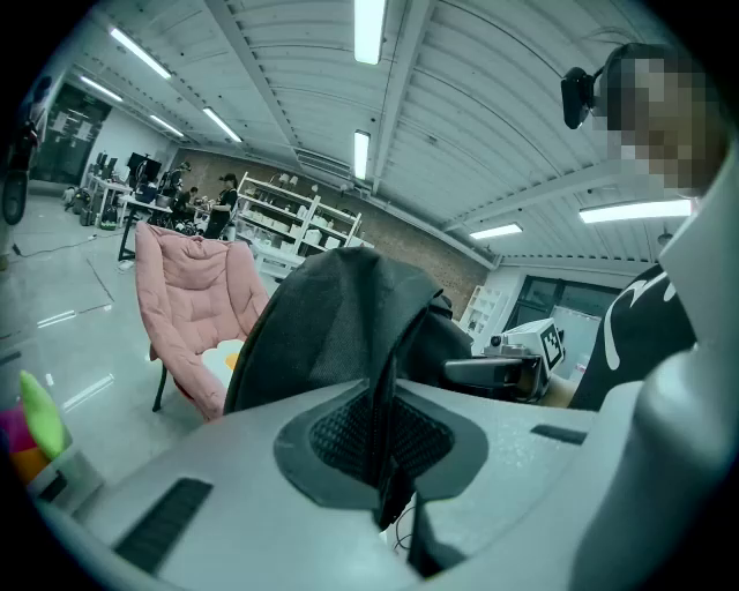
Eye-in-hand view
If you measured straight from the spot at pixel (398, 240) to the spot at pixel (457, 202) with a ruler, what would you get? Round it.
5 ft
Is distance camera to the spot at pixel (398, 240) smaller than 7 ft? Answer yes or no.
no
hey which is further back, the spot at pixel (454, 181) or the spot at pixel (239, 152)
the spot at pixel (239, 152)
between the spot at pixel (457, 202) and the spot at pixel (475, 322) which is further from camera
the spot at pixel (475, 322)
